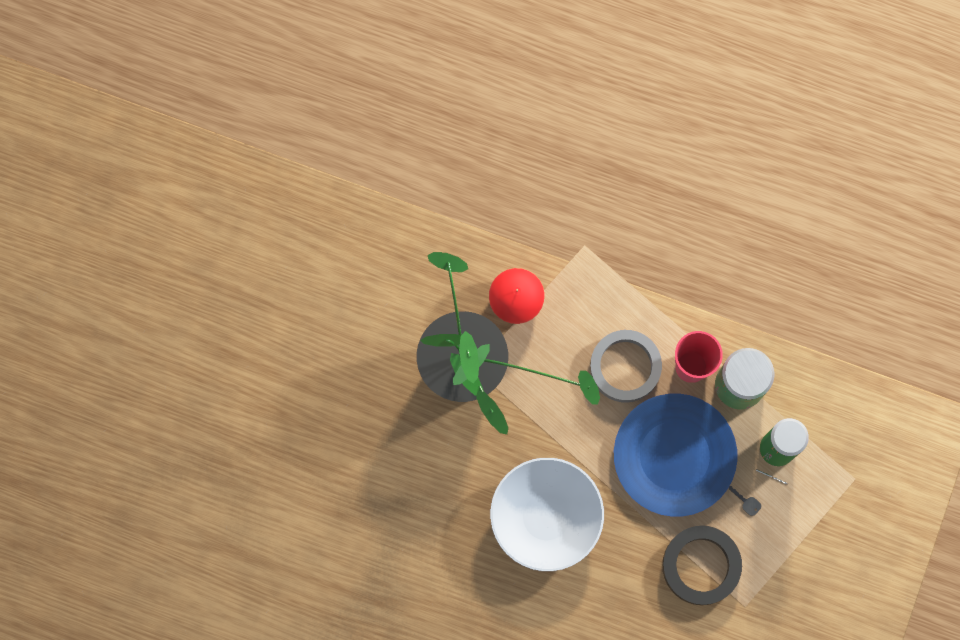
Question: Tell me the distance from the viewpoint to the bowl at pixel <547, 514>. Give it in meters.
Answer: 3.21 m.

Question: So how far is the key at pixel <748, 503> from the spot at pixel <142, 636>, in meters?
Answer: 0.90 m.

Question: How far is the bowl at pixel <547, 514> from the cup at pixel <697, 356>, in meters?
Answer: 0.32 m.

Question: Estimate the distance between the camera and the cup at pixel <697, 356>. Give it in meters.
Answer: 3.25 m.

Question: what is distance of the spot at pixel <486, 321> to the camera
Give it in meters.
Answer: 3.14 m.

Question: need distance the spot at pixel <486, 321> to the spot at pixel <717, 382>
Give it in meters.
Answer: 0.35 m.

Question: please estimate depth for the key at pixel <748, 503>
Give it in meters.
Answer: 3.21 m.

